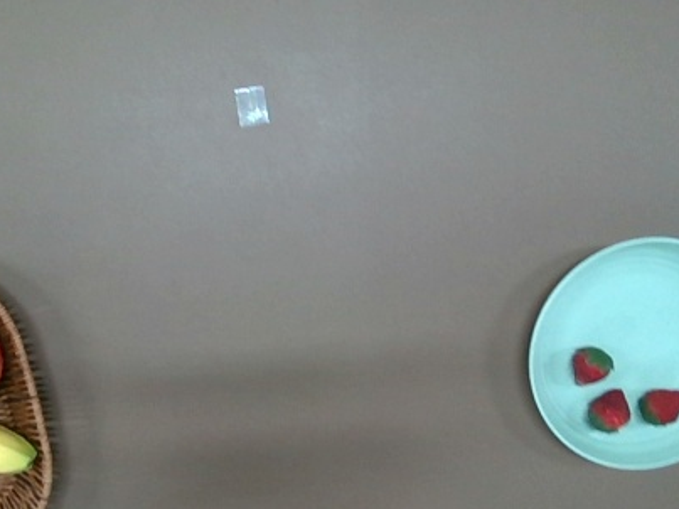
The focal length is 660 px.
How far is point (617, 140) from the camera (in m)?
0.537
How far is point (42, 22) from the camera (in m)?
0.523
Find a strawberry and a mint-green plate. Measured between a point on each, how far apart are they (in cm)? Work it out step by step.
Strawberry: pixel (661, 405), depth ≈ 55.2 cm
Mint-green plate: pixel (661, 304), depth ≈ 55.6 cm
Offset across the image ≈ 8.6 cm
Depth offset = 55.6 - 55.2 = 0.4 cm
Straight-line distance = √(offset across the image² + depth offset²) = √(8.6² + 0.4²) = 8.6 cm
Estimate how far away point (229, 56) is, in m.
0.527
